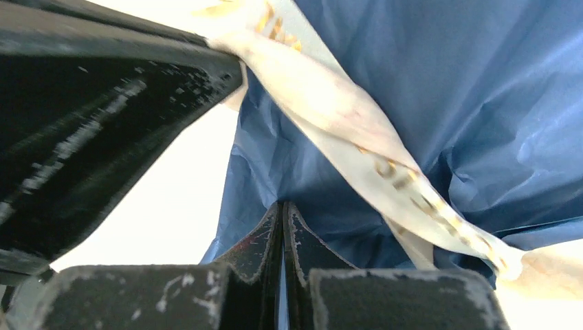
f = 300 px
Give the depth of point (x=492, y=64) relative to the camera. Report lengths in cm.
Approx. 10.3cm.

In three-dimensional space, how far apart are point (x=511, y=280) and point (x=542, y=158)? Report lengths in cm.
Approx. 4.8cm.

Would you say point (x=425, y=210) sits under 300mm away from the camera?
Yes.

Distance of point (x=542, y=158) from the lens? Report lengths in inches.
Approx. 4.0in.

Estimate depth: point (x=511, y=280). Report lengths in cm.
Approx. 11.3cm.

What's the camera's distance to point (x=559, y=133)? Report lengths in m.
Approx. 0.099m.

